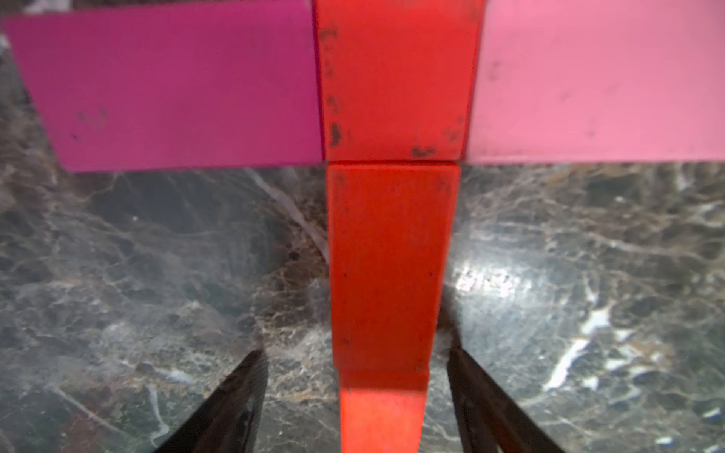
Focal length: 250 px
The gripper tips — how far from the red stem block at (388, 267) (millimetres)? 51
Tell me whether the pink block at (596, 86) sits left of the fingers. no
Right or left: which way to slide the gripper toward the magenta block at (169, 86)? left
